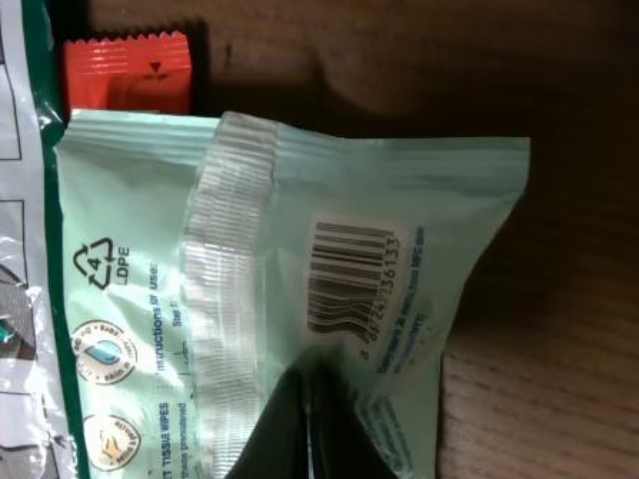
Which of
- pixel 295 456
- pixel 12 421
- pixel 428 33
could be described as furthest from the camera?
pixel 12 421

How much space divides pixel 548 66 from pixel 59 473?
147 millimetres

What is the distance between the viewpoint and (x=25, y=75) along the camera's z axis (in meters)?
0.097

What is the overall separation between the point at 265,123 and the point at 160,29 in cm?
3.5

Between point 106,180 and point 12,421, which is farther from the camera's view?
point 12,421

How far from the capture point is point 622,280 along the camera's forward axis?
0.093m

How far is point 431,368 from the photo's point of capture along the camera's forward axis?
0.339 ft

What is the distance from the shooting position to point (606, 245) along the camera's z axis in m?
0.092

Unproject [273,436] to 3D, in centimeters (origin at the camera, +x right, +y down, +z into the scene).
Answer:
(-0.7, 2.8, 6.6)

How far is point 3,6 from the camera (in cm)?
9.3

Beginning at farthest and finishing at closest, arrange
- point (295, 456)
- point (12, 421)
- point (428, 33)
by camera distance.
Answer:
point (12, 421) → point (428, 33) → point (295, 456)

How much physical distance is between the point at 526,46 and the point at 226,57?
0.059 m

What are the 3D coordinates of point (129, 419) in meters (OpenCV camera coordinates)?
(-0.044, 0.042, 0.105)

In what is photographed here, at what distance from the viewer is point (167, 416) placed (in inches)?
4.07

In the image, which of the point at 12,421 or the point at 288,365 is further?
the point at 12,421

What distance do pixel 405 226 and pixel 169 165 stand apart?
4.8cm

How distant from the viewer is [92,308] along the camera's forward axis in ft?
0.321

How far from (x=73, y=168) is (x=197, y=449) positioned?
0.068m

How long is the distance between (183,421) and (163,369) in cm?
1.3

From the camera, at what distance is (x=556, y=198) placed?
9.1 centimetres

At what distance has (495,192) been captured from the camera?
0.091 m

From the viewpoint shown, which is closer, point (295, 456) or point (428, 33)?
point (295, 456)

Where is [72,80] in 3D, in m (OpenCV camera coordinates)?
(-0.055, -0.035, 0.100)
